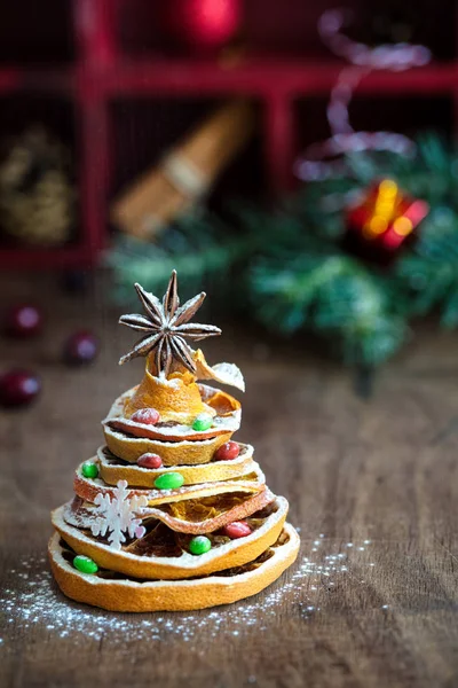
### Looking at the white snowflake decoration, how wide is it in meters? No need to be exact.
0.02

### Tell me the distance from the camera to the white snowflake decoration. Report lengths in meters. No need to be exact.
0.46

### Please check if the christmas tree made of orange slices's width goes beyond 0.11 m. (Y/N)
N

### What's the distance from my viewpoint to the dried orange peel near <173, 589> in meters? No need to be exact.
0.45

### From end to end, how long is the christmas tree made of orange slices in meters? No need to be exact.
0.10

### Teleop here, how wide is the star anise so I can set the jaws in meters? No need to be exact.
0.03

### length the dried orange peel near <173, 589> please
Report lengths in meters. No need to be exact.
0.07

